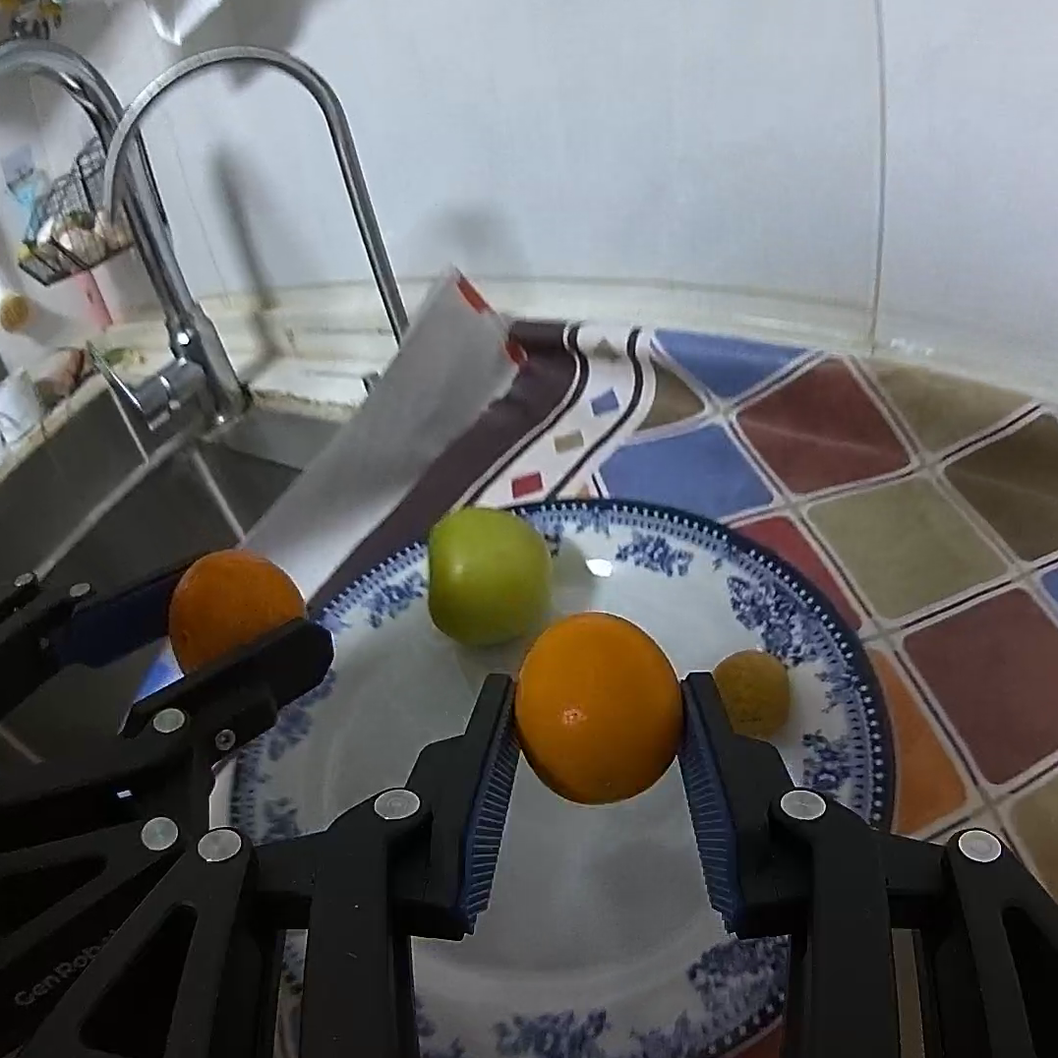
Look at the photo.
How wide is the green apple at (x=488, y=558) from the gripper's point of view? 4.1 centimetres
For a two-finger grasp, how wide is the orange at (x=597, y=704)? 2.9 centimetres
Camera distance of the blue-and-white plate? 12.8 centimetres
need distance the blue-and-white plate at (x=597, y=975) to the green apple at (x=488, y=558) 13.4 centimetres
